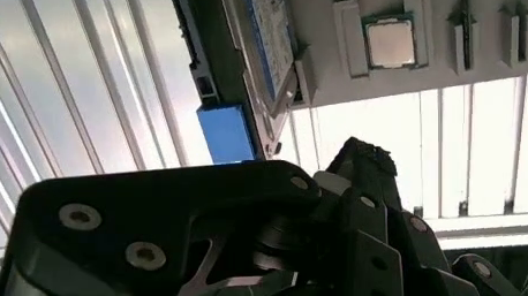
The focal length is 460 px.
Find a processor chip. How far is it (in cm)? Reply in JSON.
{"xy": [391, 50], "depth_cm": 32.1}
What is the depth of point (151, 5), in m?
0.330
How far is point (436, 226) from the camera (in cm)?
41.8
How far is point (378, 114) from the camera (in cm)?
36.6
